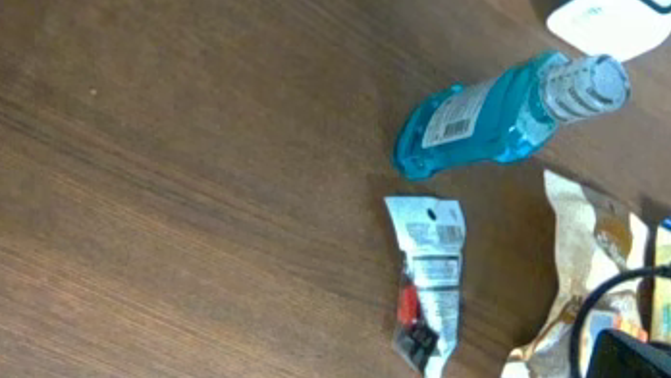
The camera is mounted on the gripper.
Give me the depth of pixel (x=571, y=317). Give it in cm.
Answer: 48.0 centimeters
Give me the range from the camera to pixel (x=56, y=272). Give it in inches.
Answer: 14.3 inches
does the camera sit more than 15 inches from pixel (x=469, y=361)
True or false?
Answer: true
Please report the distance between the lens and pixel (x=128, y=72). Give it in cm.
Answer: 39.1 centimeters
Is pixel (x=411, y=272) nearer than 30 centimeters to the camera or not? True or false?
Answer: false
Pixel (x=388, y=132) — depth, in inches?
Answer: 18.7 inches
